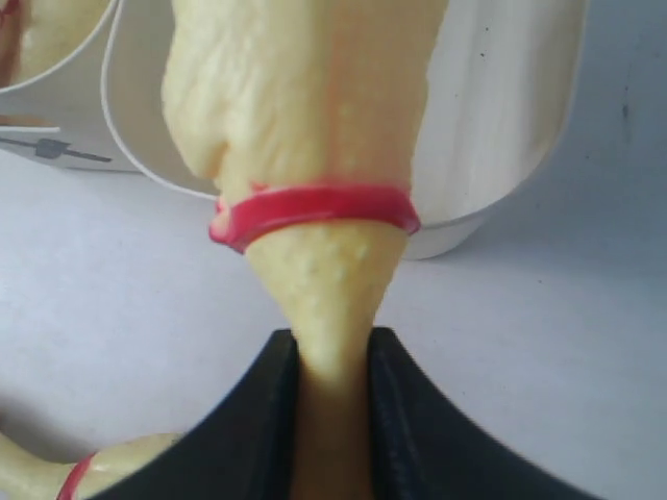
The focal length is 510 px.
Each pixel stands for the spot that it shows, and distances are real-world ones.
| line length point <54, 380> to point <177, 171> | 21 centimetres |
| farther target (point <177, 171>, point <78, 278>) | point <78, 278> |
| closer: point <419, 358> or point <184, 39> | point <184, 39> |
| point <628, 200> camera depth | 31 centimetres |
| point <163, 281> depth estimate | 34 centimetres |
| depth of point <54, 380> | 34 centimetres |
